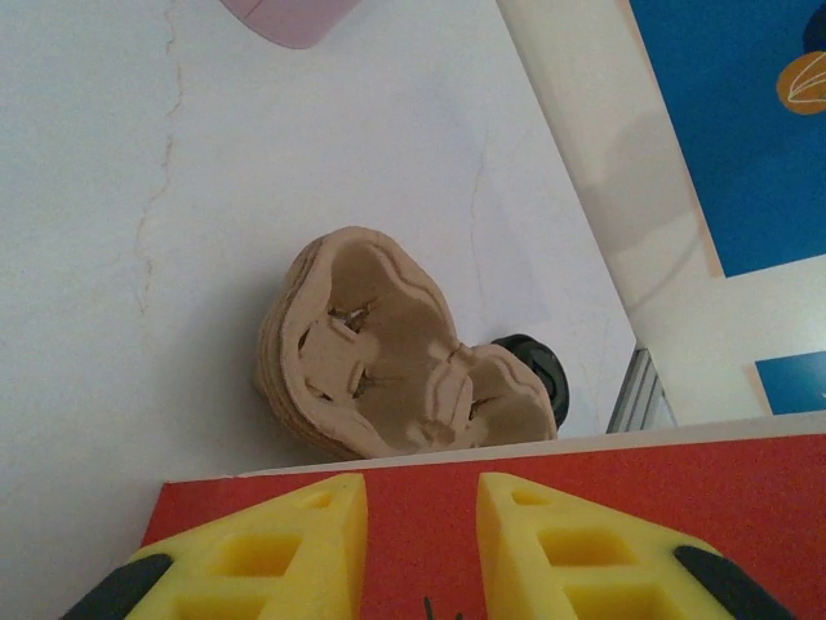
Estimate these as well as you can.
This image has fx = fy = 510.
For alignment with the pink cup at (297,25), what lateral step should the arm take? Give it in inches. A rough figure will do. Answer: Left: 3 in.
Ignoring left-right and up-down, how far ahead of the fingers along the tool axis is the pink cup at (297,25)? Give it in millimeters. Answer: Approx. 276 mm.
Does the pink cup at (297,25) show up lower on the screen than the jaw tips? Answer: No.
